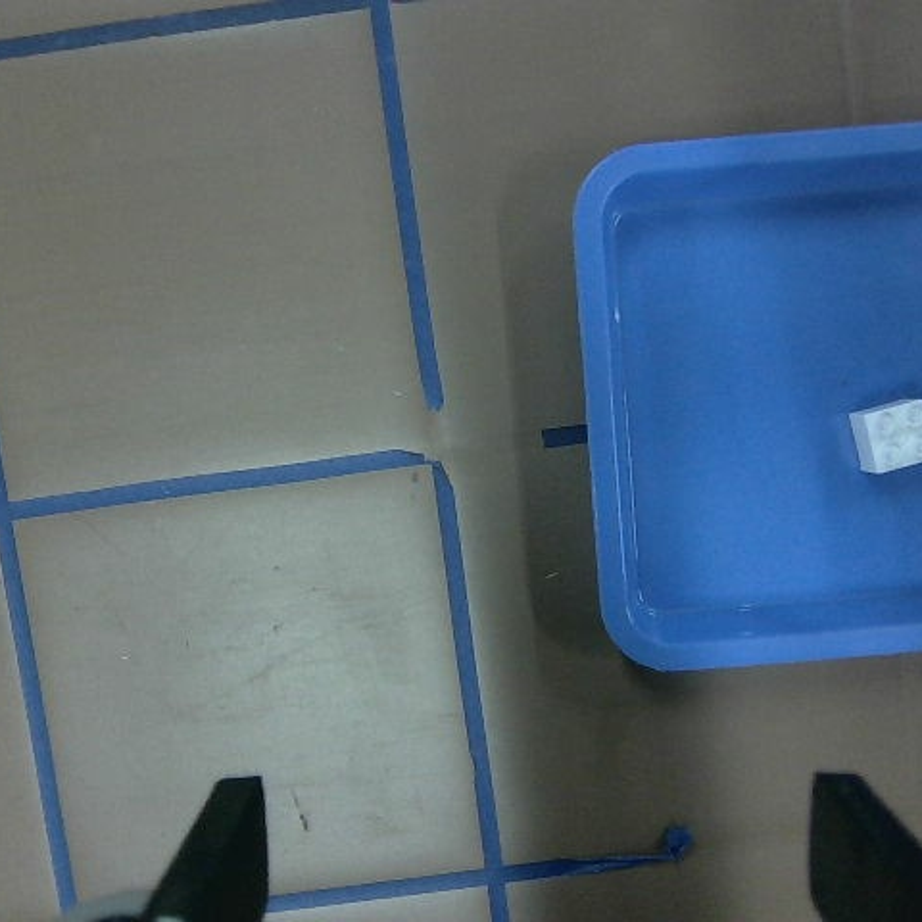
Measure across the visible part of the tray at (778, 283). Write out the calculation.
Physical span ≈ 26.3 cm
Edge pixels: (825, 132), (862, 653)
Span in pixels = √((862 - 825)² + (653 - 132)²) = 522 px
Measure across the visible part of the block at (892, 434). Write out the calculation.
Physical span ≈ 3.3 cm
Edge pixels: (885, 405), (901, 467)
Span in pixels = √((901 - 885)² + (467 - 405)²) = 64 px
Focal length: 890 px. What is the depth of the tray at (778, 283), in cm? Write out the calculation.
Depth = focal length · physical span / span in pixels = 890 · 26.3 / 522 = 44.8 cm
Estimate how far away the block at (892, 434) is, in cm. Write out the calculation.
Depth = focal length · physical span / span in pixels = 890 · 3.3 / 64 = 45.9 cm
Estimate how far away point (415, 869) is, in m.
0.50
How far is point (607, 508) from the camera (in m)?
0.45
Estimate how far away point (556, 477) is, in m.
0.48
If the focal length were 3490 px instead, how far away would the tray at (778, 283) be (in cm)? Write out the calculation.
Depth = focal length · physical span / span in pixels = 3490 · 26.3 / 522 = 175.8 cm
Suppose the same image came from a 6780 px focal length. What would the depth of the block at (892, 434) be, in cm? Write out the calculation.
Depth = focal length · physical span / span in pixels = 6780 · 3.3 / 64 = 349.6 cm
